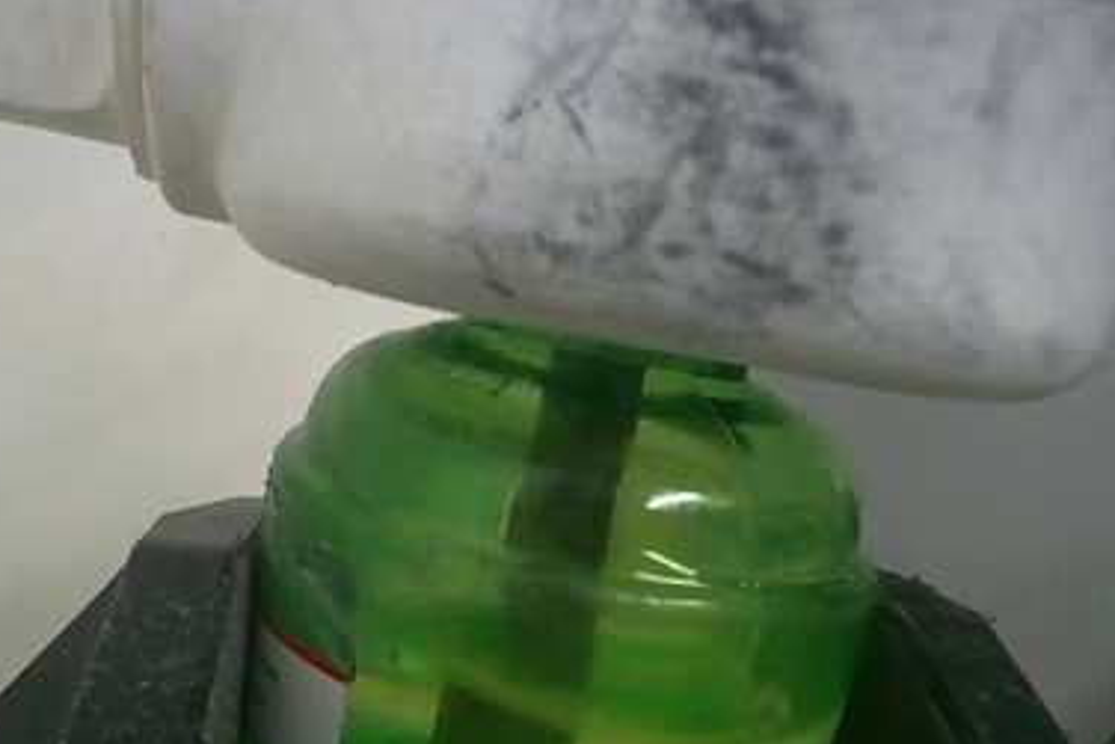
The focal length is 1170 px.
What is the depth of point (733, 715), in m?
0.071
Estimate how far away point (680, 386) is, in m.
0.073
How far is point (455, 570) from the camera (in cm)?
7.0
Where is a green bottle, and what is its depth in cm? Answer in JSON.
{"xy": [561, 573], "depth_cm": 6.9}
